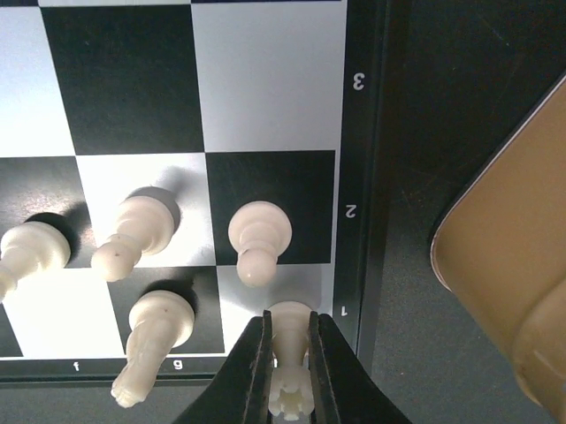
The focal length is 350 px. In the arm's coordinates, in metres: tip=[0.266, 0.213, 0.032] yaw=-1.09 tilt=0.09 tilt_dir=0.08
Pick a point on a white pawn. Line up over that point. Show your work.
White pawn: at (260, 231)
Spot straight below the gripper: (289, 333)
Error right in the image ≈ -0.007 m
Error up in the image ≈ 0.033 m
Image right, in the arm's axes = (cos(yaw), sin(yaw)) = (cos(-1.09), sin(-1.09)) = (0.462, -0.887)
Image up, in the arm's axes = (-sin(yaw), cos(yaw)) = (0.887, 0.462)
Move = error right * image right + error up * image up = -0.007 * (0.462, -0.887) + 0.033 * (0.887, 0.462) = (0.026, 0.021) m
Goal = tip + move = (0.266, 0.213) + (0.026, 0.021) = (0.292, 0.234) m
Distance to move = sqrt(0.026^2 + 0.021^2) = 0.033 m
Already lined up (within 0.02 m)? 0.033 >= 0.02, so no
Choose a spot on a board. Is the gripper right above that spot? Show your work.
Board: at (226, 105)
Spot straight below the gripper: (289, 333)
Error right in the image ≈ -0.014 m
Error up in the image ≈ 0.060 m
Image right, in the arm's axes = (cos(yaw), sin(yaw)) = (cos(-1.09), sin(-1.09)) = (0.462, -0.887)
Image up, in the arm's axes = (-sin(yaw), cos(yaw)) = (0.887, 0.462)
Move = error right * image right + error up * image up = -0.014 * (0.462, -0.887) + 0.060 * (0.887, 0.462) = (0.047, 0.040) m
Goal = tip + move = (0.266, 0.213) + (0.047, 0.040) = (0.313, 0.253) m
Distance to move = sqrt(0.047^2 + 0.040^2) = 0.062 m
Lined up (within 0.02 m)? 0.062 >= 0.02, so no
